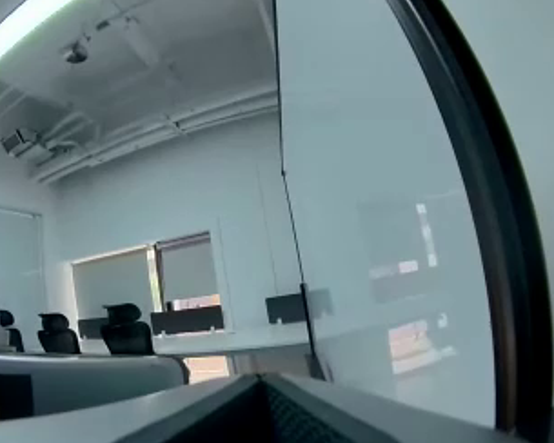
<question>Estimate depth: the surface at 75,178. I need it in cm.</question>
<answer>295.8 centimeters</answer>
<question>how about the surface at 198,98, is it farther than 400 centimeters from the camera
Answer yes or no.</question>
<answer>No</answer>
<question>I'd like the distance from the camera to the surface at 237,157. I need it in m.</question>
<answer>2.587 meters</answer>
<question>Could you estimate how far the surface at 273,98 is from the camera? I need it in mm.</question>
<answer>2356 millimeters</answer>
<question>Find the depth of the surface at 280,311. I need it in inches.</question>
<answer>85.0 inches</answer>
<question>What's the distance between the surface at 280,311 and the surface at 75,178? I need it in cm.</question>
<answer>299.2 centimeters</answer>
